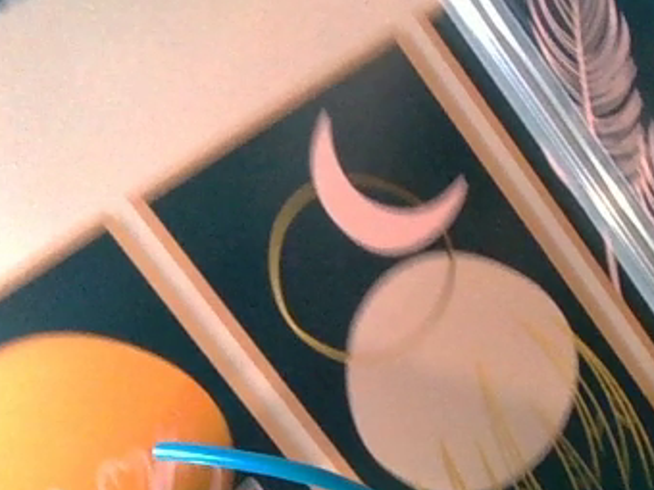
### Give me the depth of the surface at <74, 444>. Answer in inches.
In this image, the depth of the surface at <74, 444> is roughly 27.5 inches.

### Give me the depth of the surface at <562, 294>. Answer in inches.
In this image, the depth of the surface at <562, 294> is roughly 31.8 inches.

### Give me the depth of the surface at <579, 289>. Answer in inches.
In this image, the depth of the surface at <579, 289> is roughly 31.9 inches.

### Give me the depth of the surface at <422, 49>. Answer in inches.
In this image, the depth of the surface at <422, 49> is roughly 32.5 inches.

### Give me the depth of the surface at <435, 489>. Answer in inches.
In this image, the depth of the surface at <435, 489> is roughly 29.5 inches.

### Give me the depth of the surface at <158, 22>. Answer in inches.
In this image, the depth of the surface at <158, 22> is roughly 30.6 inches.

### Estimate the distance between the camera and the surface at <318, 375>. Answer in inches.
The surface at <318, 375> lies at roughly 29.5 inches from the camera.

